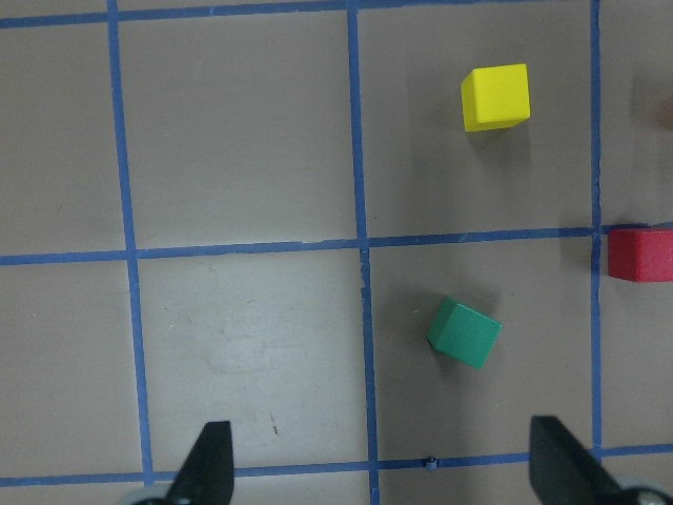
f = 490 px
In this image, the depth of the spot at pixel 312,117 is roughly 49.2 centimeters.
The straight-line distance between the spot at pixel 127,129 and the spot at pixel 312,117 is 18.7 centimeters.
The Euclidean distance from the spot at pixel 303,263 to the spot at pixel 358,452 measures 21.0 centimeters.
The spot at pixel 358,452 lies at roughly 51.8 centimeters from the camera.
